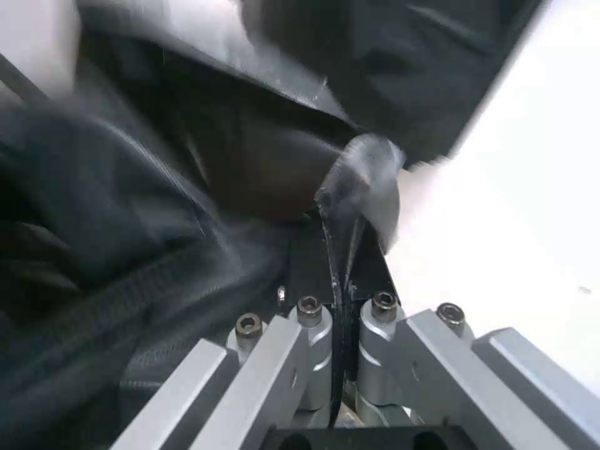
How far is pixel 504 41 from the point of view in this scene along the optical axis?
24.2 cm

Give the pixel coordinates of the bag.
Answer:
[125, 205]

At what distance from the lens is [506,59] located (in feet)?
0.83
